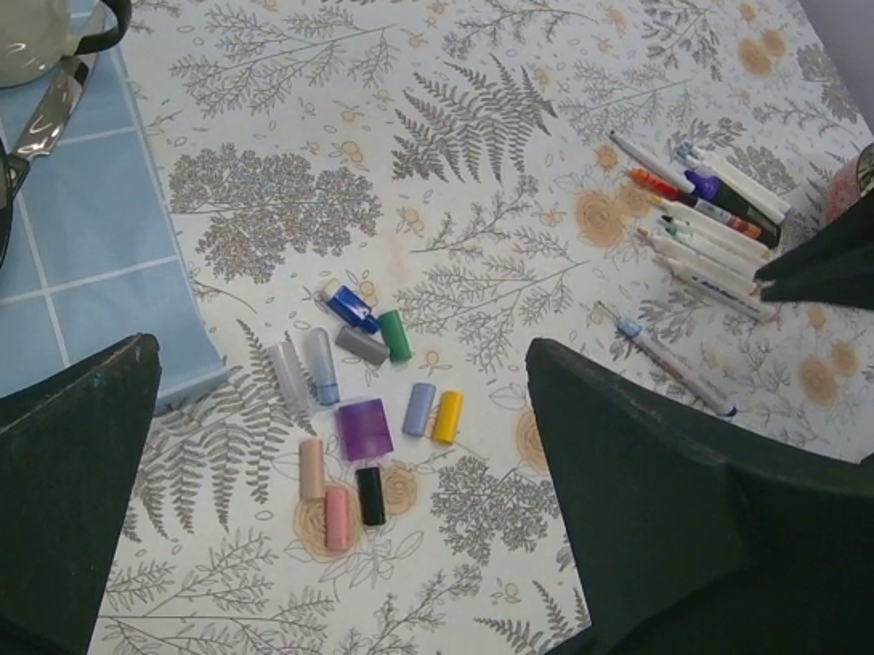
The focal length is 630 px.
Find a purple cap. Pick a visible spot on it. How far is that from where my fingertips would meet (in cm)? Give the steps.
Where the fingertips would meet: pixel (342, 351), depth ≈ 14.9 cm
Purple cap: pixel (363, 421), depth ≈ 34.6 cm
Forward = object depth - fingertip depth = 34.6 - 14.9 = 19.7 cm
Right of the fingertips ≈ 1.0 cm
Down from the fingertips ≈ 6.2 cm
Total distance = √(forward² + right² + down²) = √(19.7² + 1.0² + 6.2²) = 20.7 cm
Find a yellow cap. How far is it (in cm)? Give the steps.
Pixel: (445, 431)
Edge pixels: (441, 442), (454, 392)
Size in pixels = √((454 - 441)² + (442 - 392)²) = 52 px
Actual size ≈ 3.0 cm
Distance from the camera = focal length · actual size / size in pixels = 630 · 3.0 / 52 = 36.3 cm
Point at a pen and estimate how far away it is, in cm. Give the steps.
Pixel: (708, 394)
Edge pixels: (597, 302), (733, 415)
Size in pixels = √((733 - 597)² + (415 - 302)²) = 177 px
Actual size ≈ 12.9 cm
Distance from the camera = focal length · actual size / size in pixels = 630 · 12.9 / 177 = 45.9 cm
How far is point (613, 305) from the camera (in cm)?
44.4
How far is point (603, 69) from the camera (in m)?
0.514
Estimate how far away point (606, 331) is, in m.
0.435
